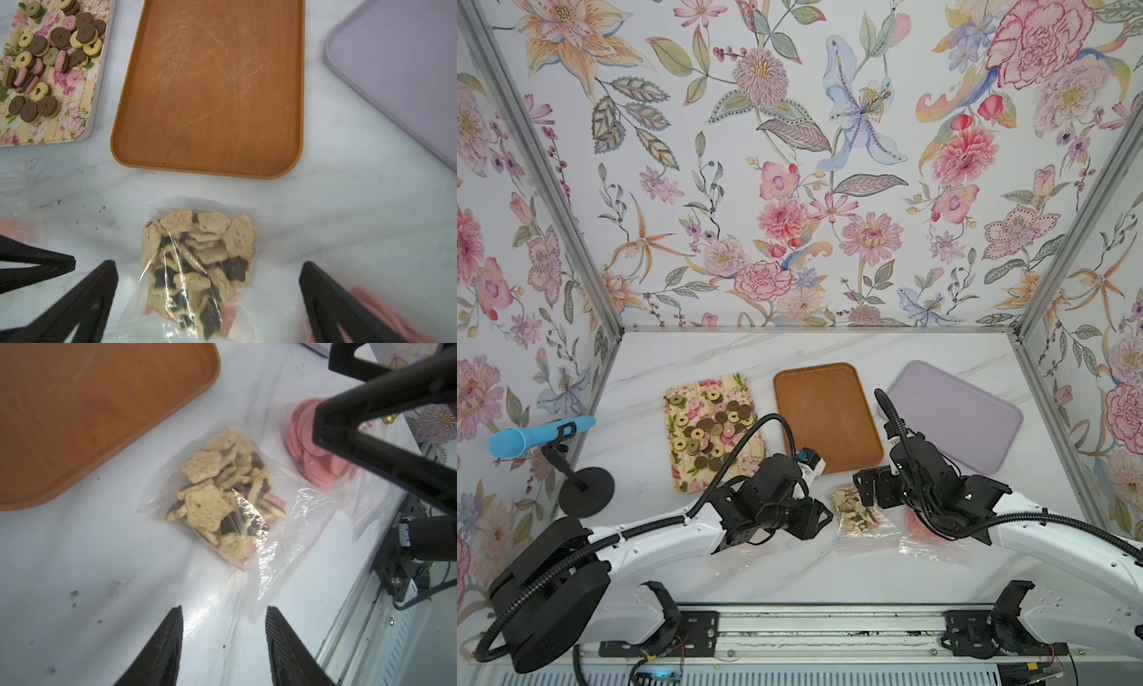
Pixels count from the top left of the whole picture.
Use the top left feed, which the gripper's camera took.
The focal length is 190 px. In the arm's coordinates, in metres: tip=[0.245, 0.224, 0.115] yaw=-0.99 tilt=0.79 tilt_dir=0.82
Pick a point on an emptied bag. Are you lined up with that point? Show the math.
Emptied bag: pixel (1, 179)
Spot straight below the gripper: (230, 256)
Gap right in the image ≈ -0.338 m
Gap up in the image ≈ 0.084 m
Image right, in the arm's axes = (cos(yaw), sin(yaw)) = (cos(-0.99), sin(-0.99)) = (0.549, -0.836)
Image up, in the arm's axes = (-sin(yaw), cos(yaw)) = (0.836, 0.549)
Move = gap right × image right + gap up × image up = -0.338 × (0.549, -0.836) + 0.084 × (0.836, 0.549) = (-0.115, 0.329) m
Goal = tip + move = (0.245, 0.224) + (-0.115, 0.329) = (0.130, 0.553) m
Distance to move = √((-0.115)² + 0.329²) = 0.349 m
Lined up (within 0.02 m)? 0.349 ≥ 0.02, so no
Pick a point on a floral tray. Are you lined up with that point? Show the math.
Floral tray: pixel (76, 90)
Spot straight below the gripper: (230, 256)
Gap right in the image ≈ -0.230 m
Gap up in the image ≈ 0.209 m
Image right, in the arm's axes = (cos(yaw), sin(yaw)) = (cos(-0.99), sin(-0.99)) = (0.549, -0.836)
Image up, in the arm's axes = (-sin(yaw), cos(yaw)) = (0.836, 0.549)
Move = gap right × image right + gap up × image up = -0.230 × (0.549, -0.836) + 0.209 × (0.836, 0.549) = (0.048, 0.307) m
Goal = tip + move = (0.245, 0.224) + (0.048, 0.307) = (0.293, 0.531) m
Distance to move = √(0.048² + 0.307²) = 0.311 m
Lined up (within 0.02 m)? 0.311 ≥ 0.02, so no
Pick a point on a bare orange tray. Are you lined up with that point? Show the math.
Bare orange tray: pixel (207, 90)
Spot straight below the gripper: (230, 256)
Gap right in the image ≈ -0.025 m
Gap up in the image ≈ 0.174 m
Image right, in the arm's axes = (cos(yaw), sin(yaw)) = (cos(-0.99), sin(-0.99)) = (0.549, -0.836)
Image up, in the arm's axes = (-sin(yaw), cos(yaw)) = (0.836, 0.549)
Move = gap right × image right + gap up × image up = -0.025 × (0.549, -0.836) + 0.174 × (0.836, 0.549) = (0.132, 0.116) m
Goal = tip + move = (0.245, 0.224) + (0.132, 0.116) = (0.377, 0.340) m
Distance to move = √(0.132² + 0.116²) = 0.176 m
Lined up (within 0.02 m)? 0.176 ≥ 0.02, so no
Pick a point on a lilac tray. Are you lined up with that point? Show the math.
Lilac tray: pixel (417, 74)
Spot straight below the gripper: (230, 256)
Gap right in the image ≈ 0.187 m
Gap up in the image ≈ 0.156 m
Image right, in the arm's axes = (cos(yaw), sin(yaw)) = (cos(-0.99), sin(-0.99)) = (0.549, -0.836)
Image up, in the arm's axes = (-sin(yaw), cos(yaw)) = (0.836, 0.549)
Move = gap right × image right + gap up × image up = 0.187 × (0.549, -0.836) + 0.156 × (0.836, 0.549) = (0.233, -0.071) m
Goal = tip + move = (0.245, 0.224) + (0.233, -0.071) = (0.478, 0.153) m
Distance to move = √(0.233² + (-0.071)²) = 0.244 m
Lined up (within 0.02 m)? 0.244 ≥ 0.02, so no
